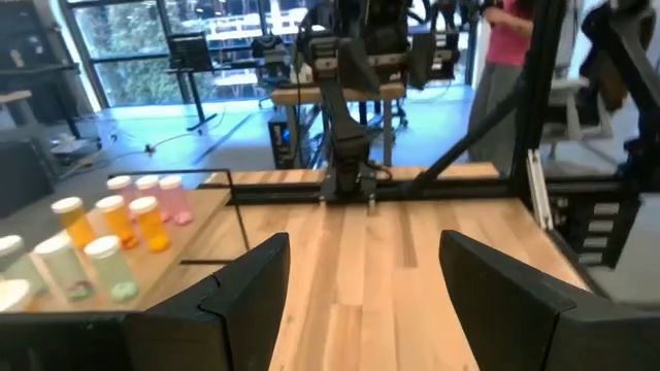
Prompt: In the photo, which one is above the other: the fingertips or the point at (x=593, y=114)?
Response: The point at (x=593, y=114).

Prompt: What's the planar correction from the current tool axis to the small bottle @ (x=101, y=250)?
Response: 21.4 cm to the left, 9.5 cm down.

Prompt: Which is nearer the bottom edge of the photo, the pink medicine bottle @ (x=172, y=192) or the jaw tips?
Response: The jaw tips.

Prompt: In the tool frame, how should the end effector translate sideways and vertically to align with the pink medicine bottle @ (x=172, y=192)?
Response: 21.5 cm to the left, 9.2 cm down.

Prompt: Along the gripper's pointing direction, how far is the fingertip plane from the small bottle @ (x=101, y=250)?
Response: 15.6 cm.

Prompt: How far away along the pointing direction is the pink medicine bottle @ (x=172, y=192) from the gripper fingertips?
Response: 29.7 cm.

